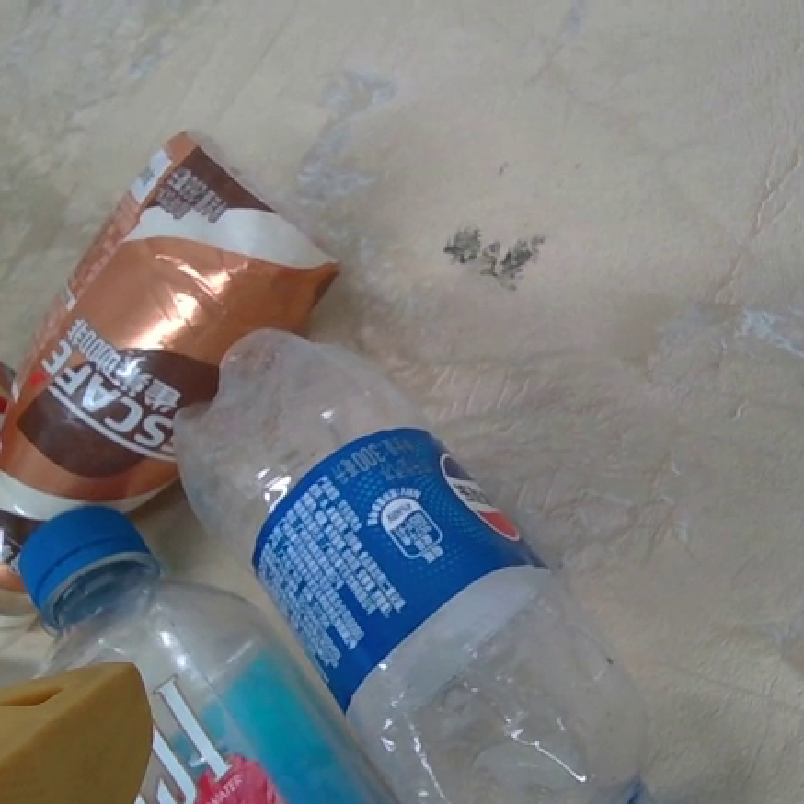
Which of the gripper's sides, right or left, faces away from the coffee bottle at [131, 367] from the wrist camera's view?
=> Right.
To group a napkin with the coffee bottle at [131, 367], which side of the photo, left or right, should it be placed on?
=> Left.
If a banner gradually covered the image from the top down, which of the coffee bottle at [131, 367] or the blue-capped bottle at [205, 736] would be hidden first?
=> The coffee bottle.
